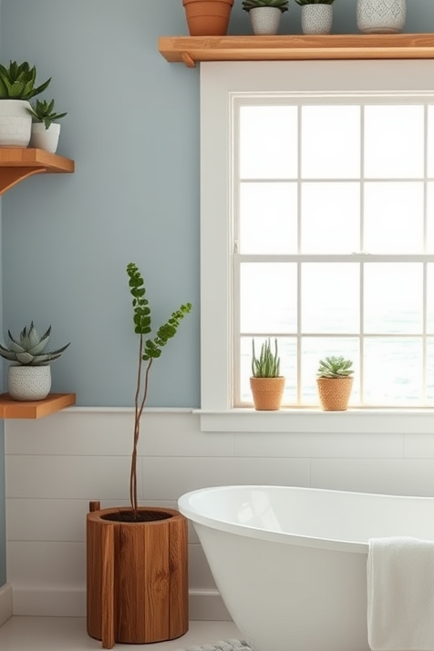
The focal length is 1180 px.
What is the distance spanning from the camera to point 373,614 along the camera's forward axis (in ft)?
11.3

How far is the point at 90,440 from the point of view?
4923mm

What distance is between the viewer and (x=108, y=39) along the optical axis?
4.90 metres

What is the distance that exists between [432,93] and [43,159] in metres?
1.55

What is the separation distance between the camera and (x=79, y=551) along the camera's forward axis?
4932 millimetres

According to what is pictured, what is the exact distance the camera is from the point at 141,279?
4.74 metres

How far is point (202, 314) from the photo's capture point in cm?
483

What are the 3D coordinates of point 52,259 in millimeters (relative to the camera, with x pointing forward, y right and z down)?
(4939, -677, -268)

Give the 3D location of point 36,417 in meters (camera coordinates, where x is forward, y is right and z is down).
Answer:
(4.39, -0.67, 0.34)

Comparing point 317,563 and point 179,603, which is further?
point 179,603

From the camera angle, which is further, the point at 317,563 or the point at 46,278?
the point at 46,278

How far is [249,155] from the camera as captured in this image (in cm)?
490

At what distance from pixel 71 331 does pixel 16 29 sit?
125cm

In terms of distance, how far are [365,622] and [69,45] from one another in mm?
2663

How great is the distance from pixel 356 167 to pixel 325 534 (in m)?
1.52

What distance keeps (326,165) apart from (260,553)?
185 cm

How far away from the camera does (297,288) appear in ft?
16.0

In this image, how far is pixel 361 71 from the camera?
4.74 metres

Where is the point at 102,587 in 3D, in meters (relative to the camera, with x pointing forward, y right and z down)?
(4.48, -0.44, 1.00)

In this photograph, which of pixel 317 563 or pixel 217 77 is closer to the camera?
pixel 317 563

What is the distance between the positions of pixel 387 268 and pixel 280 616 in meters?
1.70
